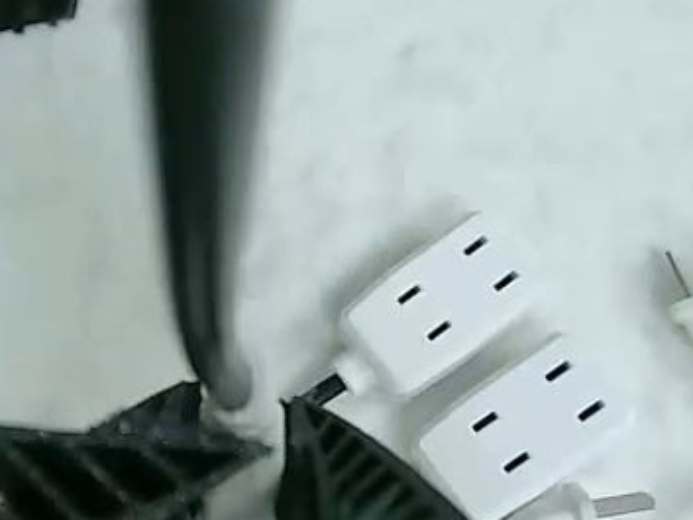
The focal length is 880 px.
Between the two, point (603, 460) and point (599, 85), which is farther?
point (599, 85)

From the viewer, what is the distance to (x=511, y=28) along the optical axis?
27.8cm

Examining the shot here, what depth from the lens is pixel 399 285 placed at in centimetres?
23.0

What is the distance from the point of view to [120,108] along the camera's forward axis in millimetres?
263

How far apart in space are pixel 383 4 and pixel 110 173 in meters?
0.099

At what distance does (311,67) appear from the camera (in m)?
0.271

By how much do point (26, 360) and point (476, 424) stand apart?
0.396 feet

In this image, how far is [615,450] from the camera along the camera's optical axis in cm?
23.3

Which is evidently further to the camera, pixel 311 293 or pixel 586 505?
pixel 311 293

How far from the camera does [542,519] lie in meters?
0.216

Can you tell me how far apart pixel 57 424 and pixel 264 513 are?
0.400 feet

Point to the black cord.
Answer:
(203,126)

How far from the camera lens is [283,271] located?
247mm

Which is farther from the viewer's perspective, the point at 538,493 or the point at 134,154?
the point at 134,154

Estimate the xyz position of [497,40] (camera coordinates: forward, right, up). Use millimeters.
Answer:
(277, 45, 66)

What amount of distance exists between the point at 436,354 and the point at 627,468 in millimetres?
58

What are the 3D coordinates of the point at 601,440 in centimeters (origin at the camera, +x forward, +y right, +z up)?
(21.4, 6.1, -4.3)

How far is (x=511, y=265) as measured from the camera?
0.231m
